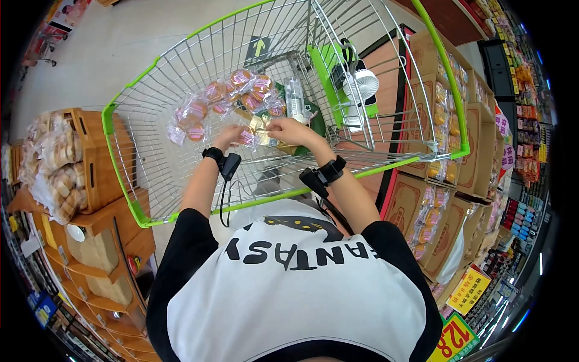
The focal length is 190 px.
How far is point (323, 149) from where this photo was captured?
0.340 metres

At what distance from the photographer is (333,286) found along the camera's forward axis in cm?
16.9

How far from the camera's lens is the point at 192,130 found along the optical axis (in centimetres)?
68.8

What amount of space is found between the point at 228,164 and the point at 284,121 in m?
0.176

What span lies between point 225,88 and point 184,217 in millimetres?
531

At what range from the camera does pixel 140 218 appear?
1.448ft

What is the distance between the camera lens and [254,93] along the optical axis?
68.6 cm

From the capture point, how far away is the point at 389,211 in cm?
64.5

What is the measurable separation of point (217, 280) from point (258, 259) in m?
0.056

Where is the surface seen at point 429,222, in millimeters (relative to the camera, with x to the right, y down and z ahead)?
(619, 210, 560)

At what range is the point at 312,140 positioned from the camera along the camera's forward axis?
1.122 feet

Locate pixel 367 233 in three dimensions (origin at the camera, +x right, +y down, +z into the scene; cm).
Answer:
(16.7, 11.8, 31.1)

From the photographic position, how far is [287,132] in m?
0.363

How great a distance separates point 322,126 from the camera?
776mm

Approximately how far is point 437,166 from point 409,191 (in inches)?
5.75

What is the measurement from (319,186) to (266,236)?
0.586ft

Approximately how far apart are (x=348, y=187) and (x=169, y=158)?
28.52 inches

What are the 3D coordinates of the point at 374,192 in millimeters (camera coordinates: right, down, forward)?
(389, 84, 694)
